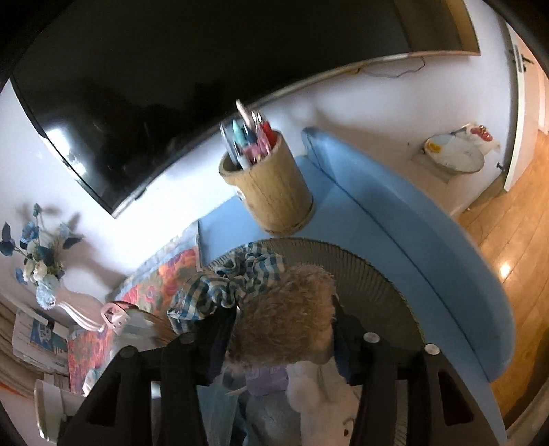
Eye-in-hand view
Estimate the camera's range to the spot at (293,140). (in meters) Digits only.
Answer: 0.391
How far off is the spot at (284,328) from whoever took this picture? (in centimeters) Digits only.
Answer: 8.2
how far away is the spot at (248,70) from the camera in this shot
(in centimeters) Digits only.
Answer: 21.2
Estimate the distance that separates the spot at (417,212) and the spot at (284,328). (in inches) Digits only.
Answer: 6.3
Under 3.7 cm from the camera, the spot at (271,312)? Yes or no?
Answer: no
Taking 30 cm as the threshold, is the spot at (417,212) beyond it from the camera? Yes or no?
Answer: no
